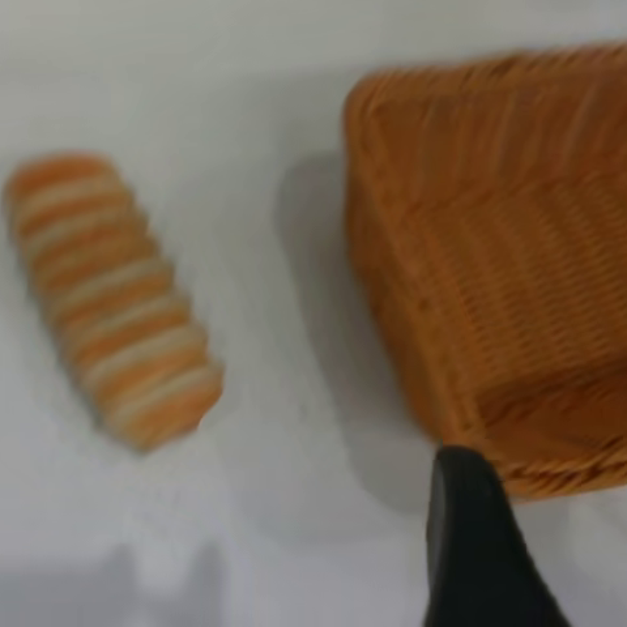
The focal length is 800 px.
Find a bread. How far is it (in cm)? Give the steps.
Location: (112, 320)
Edges: (39, 158), (178, 435)
Span in the image = sqrt((178 - 39)**2 + (435 - 158)**2) = 310 px
Physical span ~ 14.1 cm
Distance from the camera = focal length * physical span / span in the image = 800 * 14.1 / 310 = 36.4 cm
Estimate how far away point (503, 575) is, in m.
0.092
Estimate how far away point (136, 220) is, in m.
0.370
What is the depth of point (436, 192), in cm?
44.2
